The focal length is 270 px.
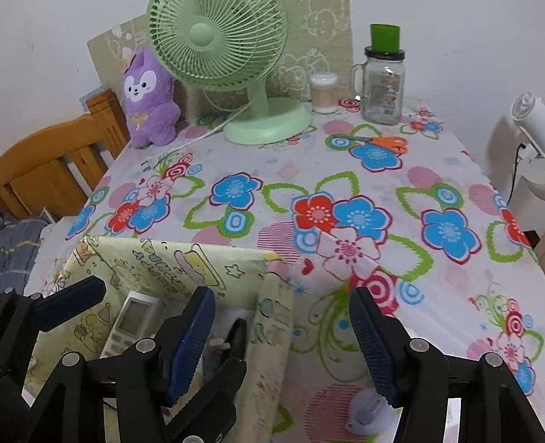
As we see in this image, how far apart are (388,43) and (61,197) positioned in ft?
3.38

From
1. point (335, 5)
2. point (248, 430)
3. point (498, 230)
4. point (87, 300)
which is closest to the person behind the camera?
point (248, 430)

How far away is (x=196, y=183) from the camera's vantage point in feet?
1.34

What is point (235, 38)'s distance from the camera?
0.29 meters

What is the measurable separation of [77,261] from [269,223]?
219 mm

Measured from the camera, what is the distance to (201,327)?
3.78 inches

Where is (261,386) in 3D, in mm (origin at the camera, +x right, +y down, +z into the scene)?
(-6, 88, 125)

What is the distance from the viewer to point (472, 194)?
30.1 cm

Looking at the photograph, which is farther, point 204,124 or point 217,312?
point 204,124

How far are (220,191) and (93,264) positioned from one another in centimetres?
21.0

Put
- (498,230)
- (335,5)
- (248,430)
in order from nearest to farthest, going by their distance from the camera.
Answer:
(248,430), (498,230), (335,5)

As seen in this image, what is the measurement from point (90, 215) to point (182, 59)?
31.0 centimetres

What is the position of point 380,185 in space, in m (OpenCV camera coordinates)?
(0.144, -0.048, 0.338)

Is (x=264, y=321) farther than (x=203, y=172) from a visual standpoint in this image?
No

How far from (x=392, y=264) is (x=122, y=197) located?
43.1 centimetres

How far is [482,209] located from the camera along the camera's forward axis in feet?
0.92

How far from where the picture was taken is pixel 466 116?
54.1cm

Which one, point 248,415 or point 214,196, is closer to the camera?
point 248,415

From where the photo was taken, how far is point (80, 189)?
746 mm

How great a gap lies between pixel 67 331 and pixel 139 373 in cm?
19.8

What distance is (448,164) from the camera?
13.74 inches

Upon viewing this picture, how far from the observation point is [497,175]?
25.79 inches

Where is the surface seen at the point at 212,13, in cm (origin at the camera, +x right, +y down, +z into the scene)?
(-7.8, -26.2, 26.0)
